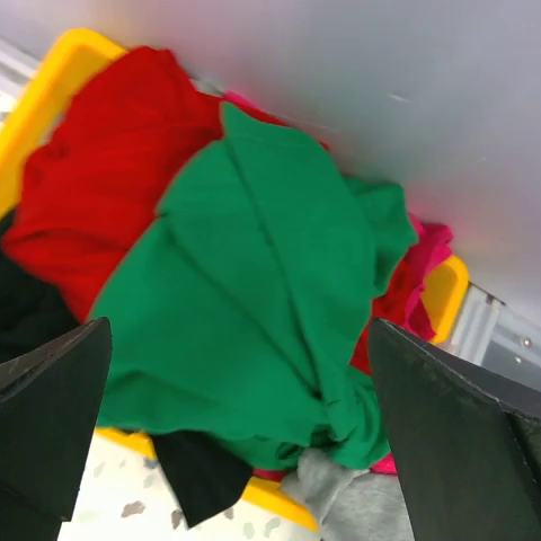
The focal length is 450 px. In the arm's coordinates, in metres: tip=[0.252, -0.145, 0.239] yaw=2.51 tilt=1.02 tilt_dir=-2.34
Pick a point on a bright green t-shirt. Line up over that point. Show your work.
Bright green t-shirt: at (256, 304)
Spot straight below the gripper: (207, 331)
Gap right in the picture ≈ 0.021 m
Gap up in the picture ≈ 0.013 m
Picture right, in the arm's axes = (cos(yaw), sin(yaw)) = (cos(2.51), sin(2.51)) = (-0.807, 0.590)
Picture up, in the arm's axes = (-sin(yaw), cos(yaw)) = (-0.590, -0.807)
Move = gap right × picture right + gap up × picture up = 0.021 × (-0.807, 0.590) + 0.013 × (-0.590, -0.807) = (-0.025, 0.002) m
New position = tip + move = (0.252, -0.145) + (-0.025, 0.002) = (0.227, -0.143) m
Distance to move = √((-0.025)² + 0.002²) = 0.025 m
Lined up before moving (within 0.02 m)? 0.025 ≥ 0.02, so no
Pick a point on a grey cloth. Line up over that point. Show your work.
Grey cloth: at (346, 502)
Spot straight below the gripper: (207, 331)
Gap right in the picture ≈ 0.107 m
Gap up in the picture ≈ -0.115 m
Picture right, in the arm's axes = (cos(yaw), sin(yaw)) = (cos(2.51), sin(2.51)) = (-0.807, 0.590)
Picture up, in the arm's axes = (-sin(yaw), cos(yaw)) = (-0.590, -0.807)
Move = gap right × picture right + gap up × picture up = 0.107 × (-0.807, 0.590) + (-0.115) × (-0.590, -0.807) = (-0.018, 0.156) m
New position = tip + move = (0.252, -0.145) + (-0.018, 0.156) = (0.234, 0.011) m
Distance to move = √((-0.018)² + 0.156²) = 0.157 m
Lined up before moving (within 0.02 m)? 0.157 ≥ 0.02, so no
